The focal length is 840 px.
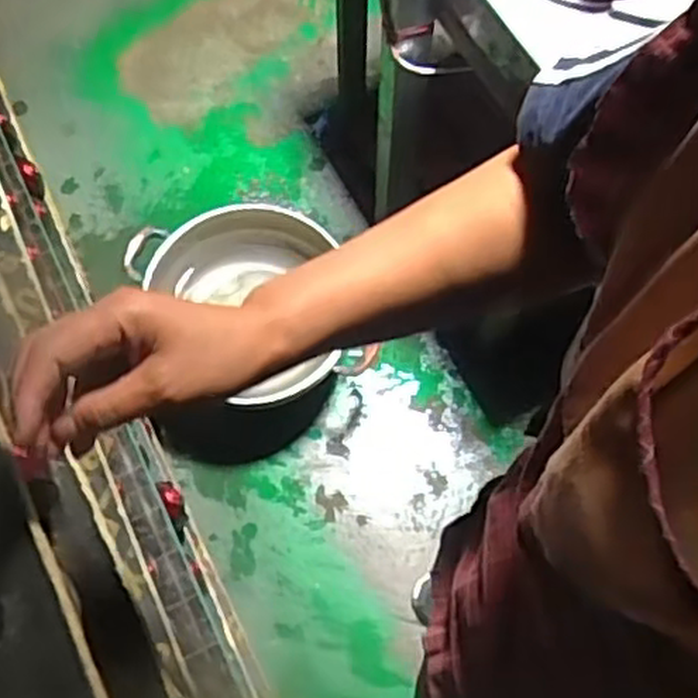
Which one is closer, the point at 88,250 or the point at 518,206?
the point at 518,206

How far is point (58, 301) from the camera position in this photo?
991 millimetres

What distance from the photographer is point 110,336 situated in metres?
0.380

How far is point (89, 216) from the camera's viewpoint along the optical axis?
1518 millimetres

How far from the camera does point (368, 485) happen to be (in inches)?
54.10

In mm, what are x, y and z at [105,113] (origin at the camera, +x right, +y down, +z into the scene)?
(-471, -454, 1557)

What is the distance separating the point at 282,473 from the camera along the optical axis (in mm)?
1355

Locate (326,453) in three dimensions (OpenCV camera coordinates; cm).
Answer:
(-3.9, 16.5, 137.4)

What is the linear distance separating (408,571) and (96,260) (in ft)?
2.485

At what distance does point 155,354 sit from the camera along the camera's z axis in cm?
38.8

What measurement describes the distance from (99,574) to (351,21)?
103.1cm

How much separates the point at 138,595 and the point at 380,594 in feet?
2.091

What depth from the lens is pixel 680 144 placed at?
10.94 inches

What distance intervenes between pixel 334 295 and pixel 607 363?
0.506 feet

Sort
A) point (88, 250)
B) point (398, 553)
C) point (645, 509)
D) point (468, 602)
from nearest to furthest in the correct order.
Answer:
point (645, 509)
point (468, 602)
point (398, 553)
point (88, 250)

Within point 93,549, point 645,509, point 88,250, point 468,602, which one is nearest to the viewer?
point 645,509

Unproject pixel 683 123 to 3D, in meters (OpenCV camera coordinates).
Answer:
(0.107, -0.073, 0.276)

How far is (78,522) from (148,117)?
112.5cm

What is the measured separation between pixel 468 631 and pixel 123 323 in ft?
0.921

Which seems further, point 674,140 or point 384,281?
point 384,281

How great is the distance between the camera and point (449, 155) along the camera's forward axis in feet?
4.894

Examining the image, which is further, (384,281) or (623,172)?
(384,281)

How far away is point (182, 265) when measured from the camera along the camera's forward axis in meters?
1.341
